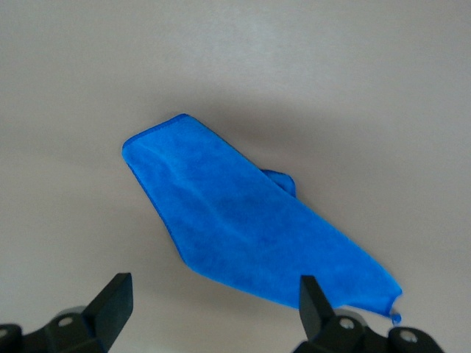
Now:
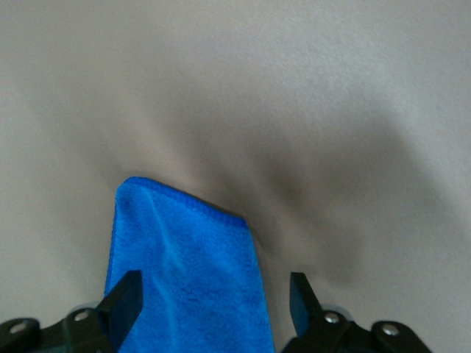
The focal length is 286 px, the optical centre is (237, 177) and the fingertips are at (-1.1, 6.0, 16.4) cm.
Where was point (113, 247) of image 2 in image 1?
[144, 186]
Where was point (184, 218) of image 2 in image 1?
[160, 137]
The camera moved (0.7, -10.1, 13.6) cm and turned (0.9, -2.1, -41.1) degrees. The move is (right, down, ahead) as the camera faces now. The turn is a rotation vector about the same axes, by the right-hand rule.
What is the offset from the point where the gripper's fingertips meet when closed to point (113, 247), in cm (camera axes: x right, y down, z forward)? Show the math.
Match in image 1: (144, 186)
Lens distortion: small
With the camera's turn undone = (144, 186) rotated by (-0.9, 2.1, 41.1) degrees = (170, 131)
Disparity in y = 131 − 247 = -116 px
Pixels from centre = 131 − 177 = -46 px
Depth = (focal length × move down − pixels from centre × move ahead) ÷ disparity = (286 × (-10.1) − (-46) × 13.6) ÷ (-116) = (-2888.6 − (-625.6)) ÷ (-116) = -2263 ÷ (-116) = 19.5 cm
Right of the camera = (x − centre x) × depth ÷ focal length = (113 − 237) × 19.5 ÷ 286 = -8.5 cm
Down from the camera = (y − centre y) × depth ÷ focal length = (247 − 177) × 19.5 ÷ 286 = 4.8 cm
Offset = (right, down, depth) − fingertips = (-8.5, 4.8, 19.5) − (-1.1, 6.0, 16.4) = (-7.4, -1.2, 3.1) cm
Would closing now pinch that exact spot? no
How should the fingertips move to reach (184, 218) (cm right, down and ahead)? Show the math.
Match in image 1: (160, 137)
Lens distortion: small
With the camera's turn undone = (160, 137) rotated by (-0.9, 2.1, 41.1) degrees = (214, 105)
Disparity in y = 105 − 218 = -113 px
Pixels from centre = 105 − 177 = -72 px
Depth = (focal length × move down − pixels from centre × move ahead) ÷ disparity = (286 × (-10.1) − (-72) × 13.6) ÷ (-113) = (-2888.6 − (-979.2)) ÷ (-113) = -1909.4 ÷ (-113) = 16.9 cm
Right of the camera = (x − centre x) × depth ÷ focal length = (184 − 237) × 16.9 ÷ 286 = -3.1 cm
Down from the camera = (y − centre y) × depth ÷ focal length = (218 − 177) × 16.9 ÷ 286 = 2.4 cm
Offset = (right, down, depth) − fingertips = (-3.1, 2.4, 16.9) − (-1.1, 6.0, 16.4) = (-2.0, -3.6, 0.5) cm
Would closing now pinch that exact spot? no
